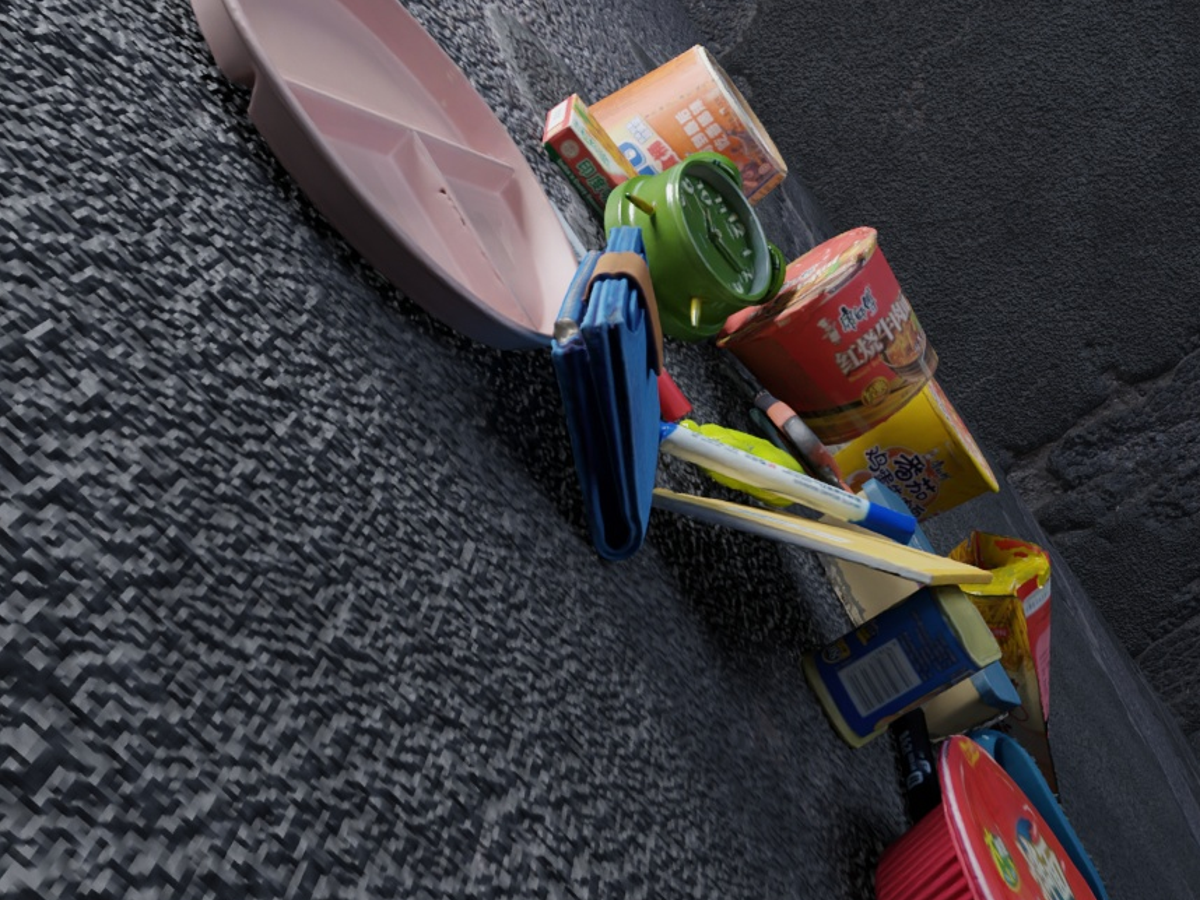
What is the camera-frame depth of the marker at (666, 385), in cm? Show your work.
Edge pixels: (555, 205), (682, 419)
True size across the line of sight ≈ 13.8 cm
Size in the image = sqrt((682 - 555)^2 + (419 - 205)^2) = 249 px
Focal length ≈ 1280 px
Distance from the camera = focal length * true size / size in the image = 1280 * 13.8 / 249 = 70.9 cm
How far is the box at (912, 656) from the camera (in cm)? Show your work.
Edge pixels: (821, 705), (981, 614)
True size across the line of sight ≈ 12.2 cm
Size in the image = sqrt((981 - 821)^2 + (705 - 614)^2) = 184 px
Distance from the camera = focal length * true size / size in the image = 1280 * 12.2 / 184 = 84.9 cm
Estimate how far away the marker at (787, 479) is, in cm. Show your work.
Edge pixels: (663, 432), (910, 537)
True size across the line of sight ≈ 14.1 cm
Size in the image = sqrt((910 - 663)^2 + (537 - 432)^2) = 268 px
Distance from the camera = focal length * true size / size in the image = 1280 * 14.1 / 268 = 67.3 cm
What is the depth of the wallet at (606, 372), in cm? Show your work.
Edge pixels: (587, 256), (633, 555)
True size across the line of sight ≈ 13.1 cm
Size in the image = sqrt((633 - 587)^2 + (555 - 256)^2) = 303 px
Distance from the camera = focal length * true size / size in the image = 1280 * 13.1 / 303 = 55.3 cm
